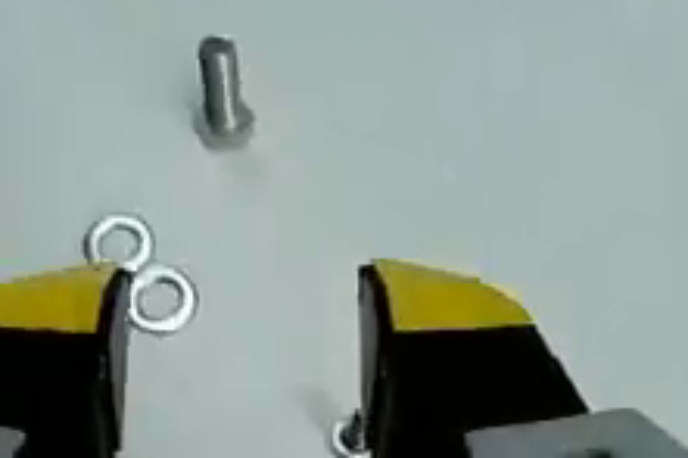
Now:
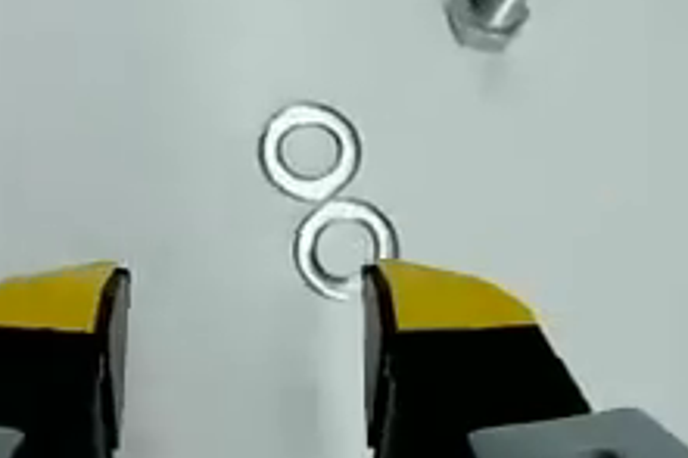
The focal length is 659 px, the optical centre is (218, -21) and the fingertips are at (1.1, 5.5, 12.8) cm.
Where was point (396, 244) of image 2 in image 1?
[195, 288]
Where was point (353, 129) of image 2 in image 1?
[146, 225]
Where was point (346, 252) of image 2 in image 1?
[162, 301]
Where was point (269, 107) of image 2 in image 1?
[87, 222]
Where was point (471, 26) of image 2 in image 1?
[212, 135]
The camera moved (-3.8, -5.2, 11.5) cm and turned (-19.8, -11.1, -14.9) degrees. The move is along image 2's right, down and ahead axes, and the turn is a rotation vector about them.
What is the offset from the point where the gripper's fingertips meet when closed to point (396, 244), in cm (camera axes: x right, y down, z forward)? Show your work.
Same point in image 1: (195, 288)
Lens distortion: noticeable, but triangulation still works here
Corrected for the turn = (195, 288) rotated by (19.8, 11.1, 14.9) degrees = (275, 44)
Parallax in y = 44 - 244 = -200 px
Pixels from centre = 44 - (-21) = 65 px
Depth = (focal length · move down - pixels from centre · move ahead) / parallax = (659 · (-5.2) - 65 · 11.5) / (-200) = (-3426.8 - 747.5) / (-200) = -4174.3 / (-200) = 20.9 cm
Right of the camera ≈ 6.2 cm
Down from the camera ≈ 9.2 cm
From the fingertips = (right, down, depth) - fingertips = (6.2, 9.2, 20.9) - (1.1, 5.5, 12.8) = (5.1, 3.7, 8.1) cm
If I closed now, would that point be between the fingertips? no
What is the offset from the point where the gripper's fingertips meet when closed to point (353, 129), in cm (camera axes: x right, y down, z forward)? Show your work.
Same point in image 1: (146, 225)
Lens distortion: small
Corrected for the turn = (146, 225) rotated by (19.8, 11.1, 14.9) degrees = (246, -21)
Parallax in y = -21 - 129 = -150 px
Pixels from centre = -21 - (-21) = 0 px
Depth = (focal length · move down - pixels from centre · move ahead) / parallax = (659 · (-5.2) - 0 · 11.5) / (-150) = (-3426.8 - 0) / (-150) = -3426.8 / (-150) = 22.8 cm
Right of the camera ≈ 4.9 cm
Down from the camera ≈ 5.4 cm
From the fingertips = (right, down, depth) - fingertips = (4.9, 5.4, 22.8) - (1.1, 5.5, 12.8) = (3.8, -0.1, 10.0) cm
If I closed now, would that point be between the fingertips? no
